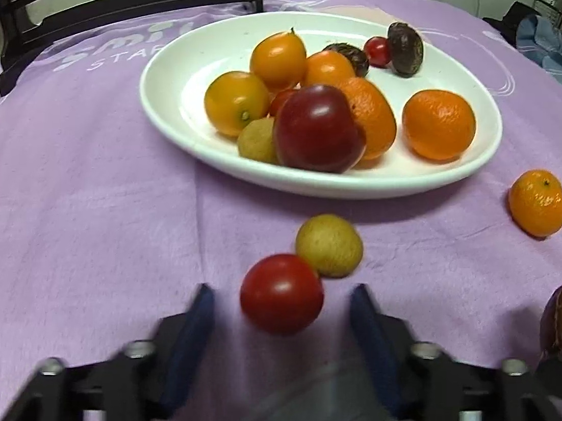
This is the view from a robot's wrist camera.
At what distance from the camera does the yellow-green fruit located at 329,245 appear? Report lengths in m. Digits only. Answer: 0.119
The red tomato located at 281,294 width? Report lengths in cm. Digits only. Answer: 2.9
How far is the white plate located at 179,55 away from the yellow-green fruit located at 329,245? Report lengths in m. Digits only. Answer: 0.196
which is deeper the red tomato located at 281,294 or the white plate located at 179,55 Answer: white plate
